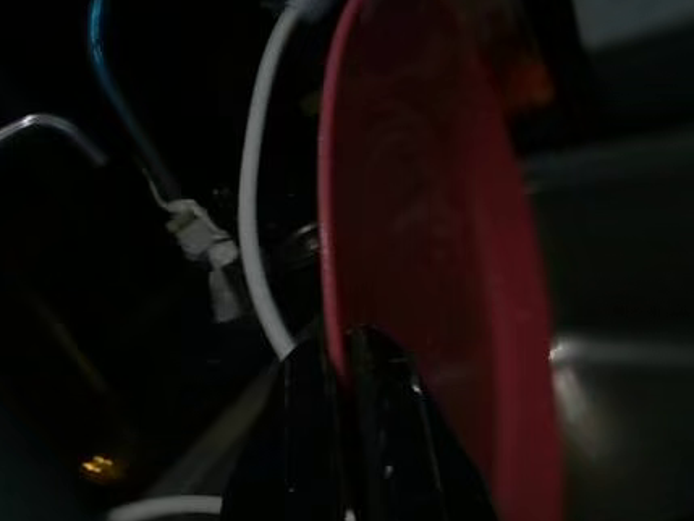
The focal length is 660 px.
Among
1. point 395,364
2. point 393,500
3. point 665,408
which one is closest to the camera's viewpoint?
point 393,500

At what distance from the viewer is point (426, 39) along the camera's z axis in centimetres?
19.6

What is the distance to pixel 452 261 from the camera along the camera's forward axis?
0.715 ft

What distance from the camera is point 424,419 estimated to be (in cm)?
8.4

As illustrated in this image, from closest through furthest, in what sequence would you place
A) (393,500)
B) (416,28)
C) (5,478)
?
(393,500)
(416,28)
(5,478)

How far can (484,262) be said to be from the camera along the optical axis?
0.24 meters

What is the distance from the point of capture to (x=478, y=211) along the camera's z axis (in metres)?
0.24

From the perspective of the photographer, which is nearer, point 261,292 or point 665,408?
point 261,292

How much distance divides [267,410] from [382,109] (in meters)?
0.12

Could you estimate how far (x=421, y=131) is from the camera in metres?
0.21

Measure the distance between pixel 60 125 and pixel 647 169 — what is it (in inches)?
16.88

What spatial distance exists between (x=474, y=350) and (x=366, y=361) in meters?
0.13

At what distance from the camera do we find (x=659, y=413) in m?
0.55

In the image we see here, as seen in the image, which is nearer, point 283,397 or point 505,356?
point 283,397

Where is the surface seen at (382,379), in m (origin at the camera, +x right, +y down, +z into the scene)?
(0.005, 0.016, 0.090)

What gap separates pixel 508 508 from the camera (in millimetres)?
198

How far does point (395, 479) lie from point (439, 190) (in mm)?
152

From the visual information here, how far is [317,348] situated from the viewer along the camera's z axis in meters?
0.10

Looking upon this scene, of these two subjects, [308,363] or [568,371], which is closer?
[308,363]

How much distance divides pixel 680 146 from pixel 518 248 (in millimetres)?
323

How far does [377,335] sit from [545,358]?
0.16 meters

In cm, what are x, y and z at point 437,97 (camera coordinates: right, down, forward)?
(2.9, -5.2, 21.4)

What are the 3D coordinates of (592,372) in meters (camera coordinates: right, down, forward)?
(0.215, 0.099, 0.604)
